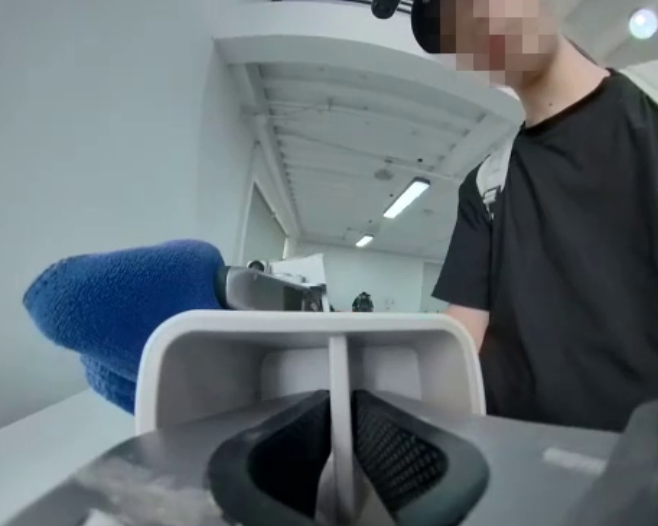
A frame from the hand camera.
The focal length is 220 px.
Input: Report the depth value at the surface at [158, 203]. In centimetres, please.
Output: 81
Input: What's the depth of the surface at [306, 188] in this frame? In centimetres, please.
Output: 313
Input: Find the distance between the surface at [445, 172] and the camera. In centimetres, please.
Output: 218
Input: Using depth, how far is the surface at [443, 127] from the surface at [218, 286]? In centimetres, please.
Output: 219
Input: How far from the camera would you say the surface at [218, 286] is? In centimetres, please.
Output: 11
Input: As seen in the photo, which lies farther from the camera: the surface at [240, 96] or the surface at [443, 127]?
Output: surface at [443, 127]
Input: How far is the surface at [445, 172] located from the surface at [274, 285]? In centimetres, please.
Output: 264
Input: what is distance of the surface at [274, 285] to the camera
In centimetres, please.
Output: 15
